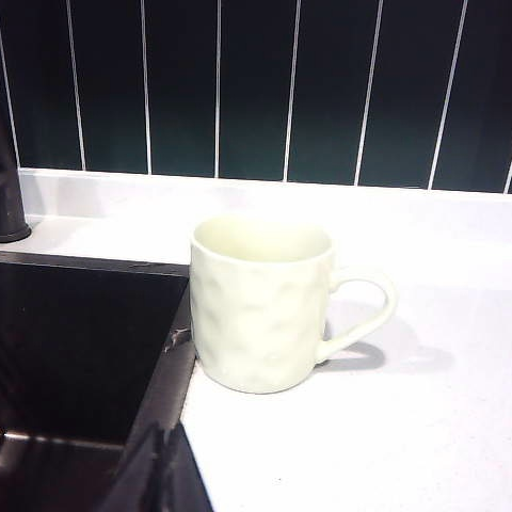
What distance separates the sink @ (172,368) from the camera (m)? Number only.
0.316

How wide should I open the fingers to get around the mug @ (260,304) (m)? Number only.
0.122

